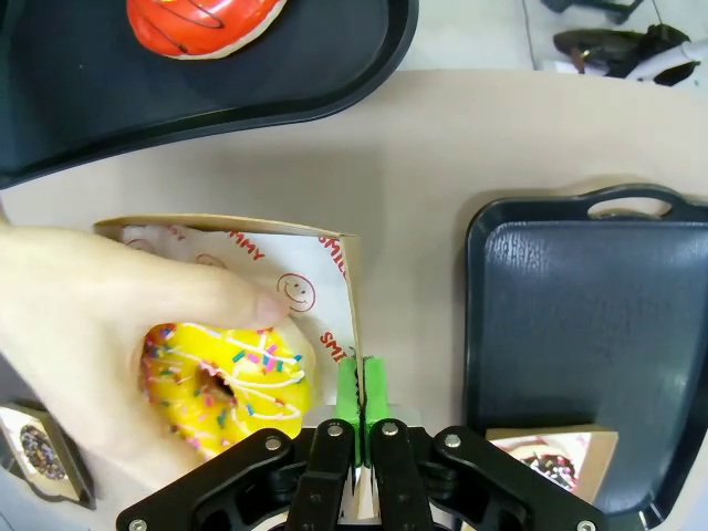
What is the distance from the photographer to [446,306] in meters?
0.314

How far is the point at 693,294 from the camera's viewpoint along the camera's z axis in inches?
11.09

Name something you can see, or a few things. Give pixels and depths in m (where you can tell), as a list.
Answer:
- yellow donut [227, 383]
- box [304, 251]: 0.145 m
- red-iced donut [205, 21]

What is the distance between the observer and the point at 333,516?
2.72 inches

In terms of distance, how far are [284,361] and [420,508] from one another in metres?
0.090

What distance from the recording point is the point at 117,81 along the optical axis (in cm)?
28.9

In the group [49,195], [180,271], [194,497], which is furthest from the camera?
[49,195]

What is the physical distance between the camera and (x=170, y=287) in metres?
0.128

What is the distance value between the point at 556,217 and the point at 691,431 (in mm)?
300

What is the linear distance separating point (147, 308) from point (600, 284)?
1.042ft

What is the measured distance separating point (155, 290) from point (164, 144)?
0.222 meters

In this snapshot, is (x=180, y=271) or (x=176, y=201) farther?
(x=176, y=201)

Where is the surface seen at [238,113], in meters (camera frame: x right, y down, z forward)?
(-0.093, -0.123, 0.281)

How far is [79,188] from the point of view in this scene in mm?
322

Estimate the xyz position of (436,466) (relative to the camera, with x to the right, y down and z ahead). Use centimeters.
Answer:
(1.9, 4.9, 9.3)

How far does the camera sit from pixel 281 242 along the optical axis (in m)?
0.146

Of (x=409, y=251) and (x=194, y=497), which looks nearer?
(x=194, y=497)

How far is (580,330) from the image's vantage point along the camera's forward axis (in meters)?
0.301
